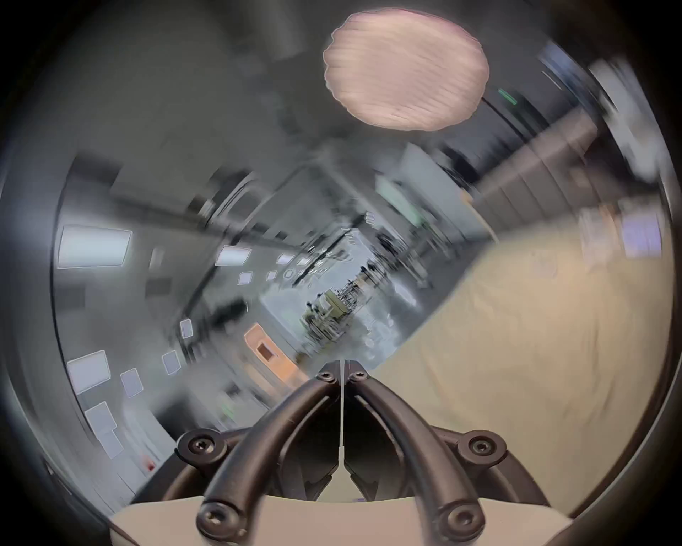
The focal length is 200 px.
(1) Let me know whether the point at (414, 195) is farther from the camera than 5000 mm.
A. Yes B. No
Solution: B.
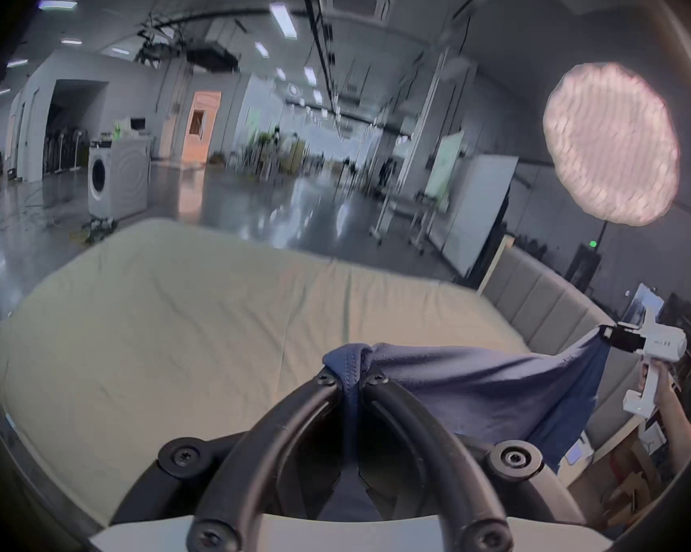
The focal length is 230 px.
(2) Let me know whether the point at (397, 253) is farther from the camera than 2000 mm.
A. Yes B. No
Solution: A.
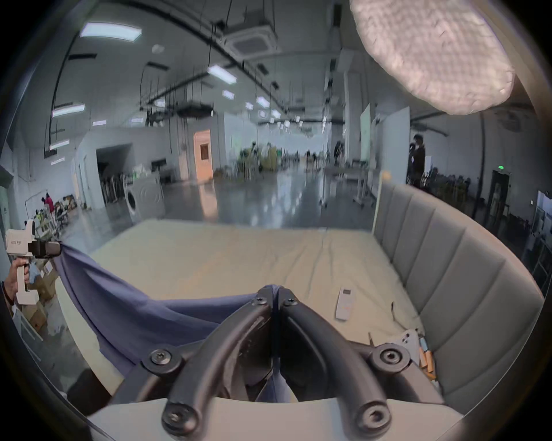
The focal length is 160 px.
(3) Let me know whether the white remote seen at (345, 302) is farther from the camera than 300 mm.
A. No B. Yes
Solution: B.
